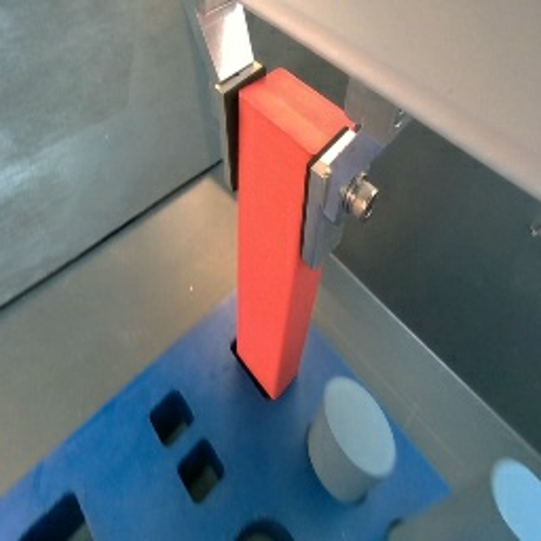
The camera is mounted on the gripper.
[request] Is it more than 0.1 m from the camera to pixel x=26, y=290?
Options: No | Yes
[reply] Yes
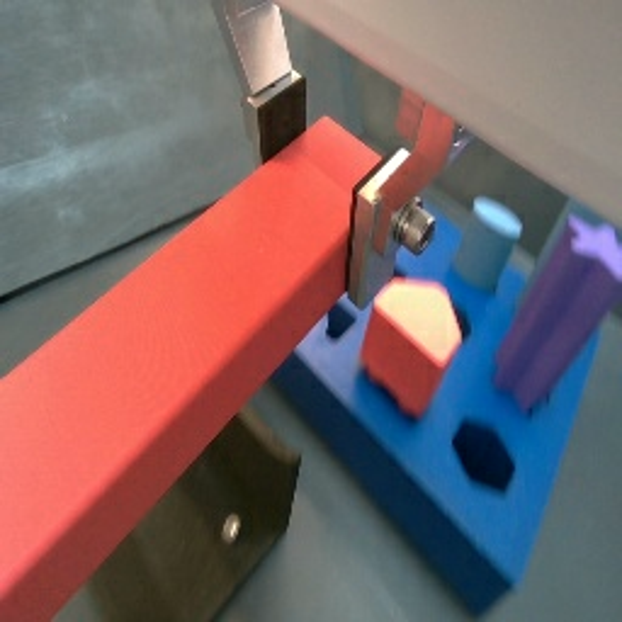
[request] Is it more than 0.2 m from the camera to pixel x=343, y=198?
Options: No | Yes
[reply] No
